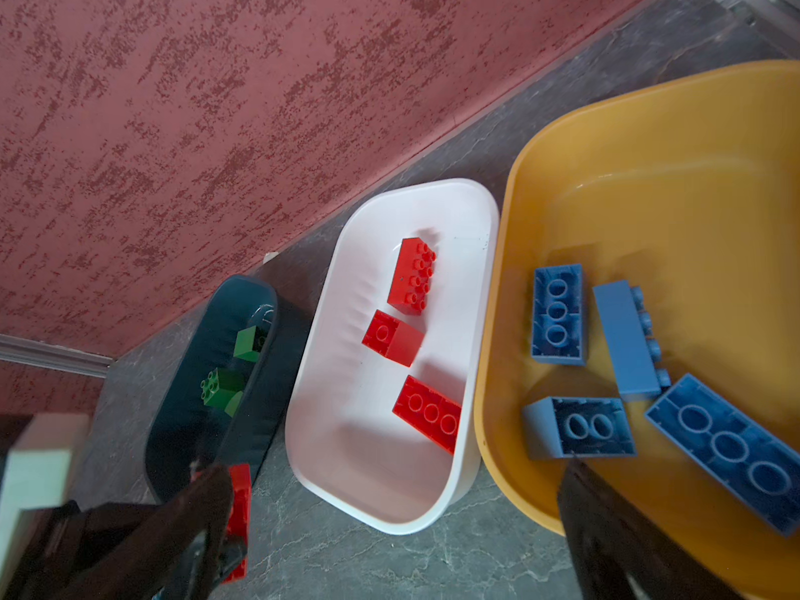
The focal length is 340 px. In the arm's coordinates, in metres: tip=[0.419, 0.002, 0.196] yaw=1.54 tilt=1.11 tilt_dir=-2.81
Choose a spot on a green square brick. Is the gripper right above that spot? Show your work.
Green square brick: at (251, 336)
Where the gripper would land: (514, 490)
Gap right in the image ≈ -0.303 m
Gap up in the image ≈ 0.165 m
Image right, in the arm's axes = (cos(yaw), sin(yaw)) = (cos(1.54), sin(1.54)) = (0.031, 1.000)
Image up, in the arm's axes = (-sin(yaw), cos(yaw)) = (-1.000, 0.031)
Move = gap right * image right + gap up * image up = -0.303 * (0.031, 1.000) + 0.165 * (-1.000, 0.031) = (-0.174, -0.298) m
Target = tip + move = (0.419, 0.002) + (-0.174, -0.298) = (0.245, -0.296) m
Distance to move = sqrt((-0.174)^2 + (-0.298)^2) = 0.345 m
Lined up (within 0.02 m)? 0.345 >= 0.02, so no
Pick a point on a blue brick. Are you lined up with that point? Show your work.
Blue brick: at (758, 467)
Where the gripper would land: (514, 490)
Gap right in the image ≈ 0.103 m
Gap up in the image ≈ 0.007 m
Image right, in the arm's axes = (cos(yaw), sin(yaw)) = (cos(1.54), sin(1.54)) = (0.031, 1.000)
Image up, in the arm's axes = (-sin(yaw), cos(yaw)) = (-1.000, 0.031)
Move = gap right * image right + gap up * image up = 0.103 * (0.031, 1.000) + 0.007 * (-1.000, 0.031) = (-0.004, 0.103) m
Target = tip + move = (0.419, 0.002) + (-0.004, 0.103) = (0.415, 0.105) m
Distance to move = sqrt((-0.004)^2 + 0.103^2) = 0.103 m
Lined up (within 0.02 m)? 0.103 >= 0.02, so no
